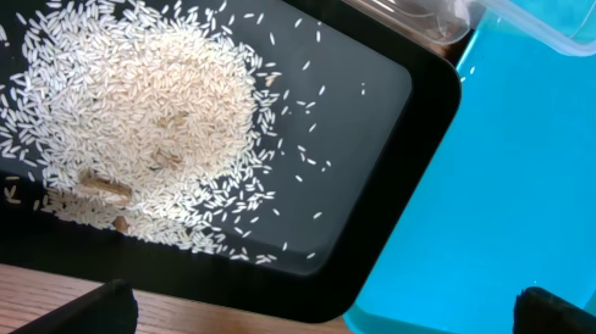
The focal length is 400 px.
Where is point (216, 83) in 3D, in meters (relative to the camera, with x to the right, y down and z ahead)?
(-0.047, -0.049, 0.234)

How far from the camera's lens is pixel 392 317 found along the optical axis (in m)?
0.33

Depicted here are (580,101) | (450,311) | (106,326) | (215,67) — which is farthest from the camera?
(450,311)

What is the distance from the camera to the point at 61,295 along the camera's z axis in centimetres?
26.3

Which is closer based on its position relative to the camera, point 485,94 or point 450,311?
point 485,94

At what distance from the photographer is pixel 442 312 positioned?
1.132ft

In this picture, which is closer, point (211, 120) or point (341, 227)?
point (211, 120)

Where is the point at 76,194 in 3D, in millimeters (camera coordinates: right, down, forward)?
(-128, 16, 239)

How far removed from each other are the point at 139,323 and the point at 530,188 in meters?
0.32

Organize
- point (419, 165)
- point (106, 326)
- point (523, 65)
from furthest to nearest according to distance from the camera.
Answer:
point (523, 65)
point (419, 165)
point (106, 326)

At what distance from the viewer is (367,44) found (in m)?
0.24

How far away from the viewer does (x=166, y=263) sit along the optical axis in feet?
0.84

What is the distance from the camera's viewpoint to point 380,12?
0.24m

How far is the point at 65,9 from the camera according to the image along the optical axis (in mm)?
206

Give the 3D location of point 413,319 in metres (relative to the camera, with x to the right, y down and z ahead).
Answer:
(0.101, 0.133, 0.339)

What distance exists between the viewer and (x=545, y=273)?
0.36m

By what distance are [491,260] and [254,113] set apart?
0.24 m

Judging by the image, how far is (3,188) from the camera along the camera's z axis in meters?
0.23

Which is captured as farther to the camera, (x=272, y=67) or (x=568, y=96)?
(x=568, y=96)

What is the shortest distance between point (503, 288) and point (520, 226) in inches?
2.56

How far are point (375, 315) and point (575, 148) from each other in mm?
219

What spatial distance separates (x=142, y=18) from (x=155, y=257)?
0.465ft

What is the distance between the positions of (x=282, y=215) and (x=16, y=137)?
0.518 feet
